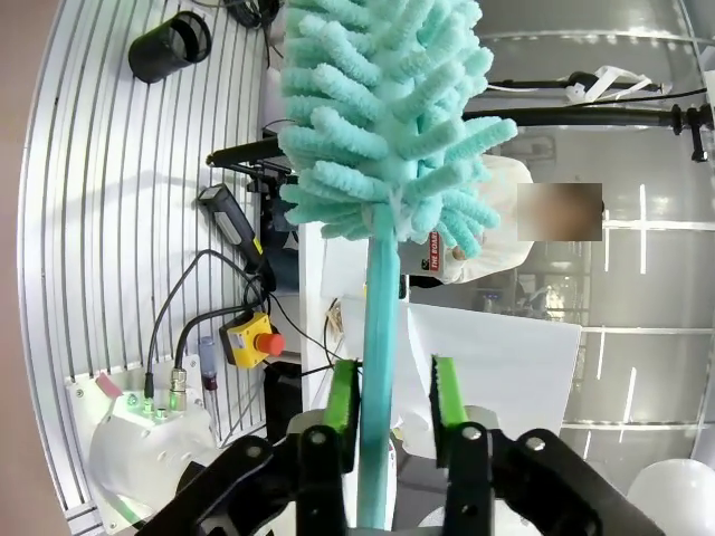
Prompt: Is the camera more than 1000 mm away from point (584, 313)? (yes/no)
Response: Yes.

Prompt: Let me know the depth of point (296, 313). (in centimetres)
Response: 87.5 cm.

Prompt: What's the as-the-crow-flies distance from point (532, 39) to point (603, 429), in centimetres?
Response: 250.6 cm.

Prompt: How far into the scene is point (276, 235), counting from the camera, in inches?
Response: 30.4 in.

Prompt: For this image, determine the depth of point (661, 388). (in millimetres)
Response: 1958 mm.

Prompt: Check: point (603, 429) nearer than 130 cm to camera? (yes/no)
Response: No.

